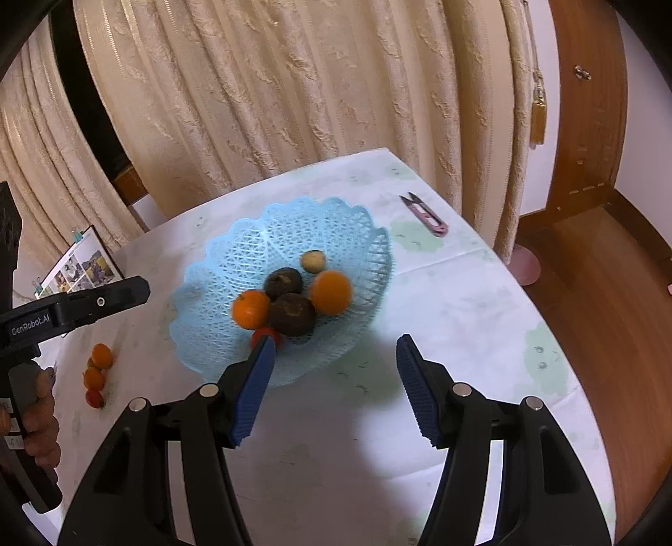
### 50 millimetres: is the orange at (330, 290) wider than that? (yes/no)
No.

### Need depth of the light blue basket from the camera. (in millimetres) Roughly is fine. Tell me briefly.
288 millimetres, roughly.

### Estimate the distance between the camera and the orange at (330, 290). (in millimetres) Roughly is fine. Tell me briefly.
It's about 212 millimetres away.

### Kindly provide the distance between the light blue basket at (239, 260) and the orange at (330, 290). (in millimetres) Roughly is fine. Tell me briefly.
Close to 135 millimetres.

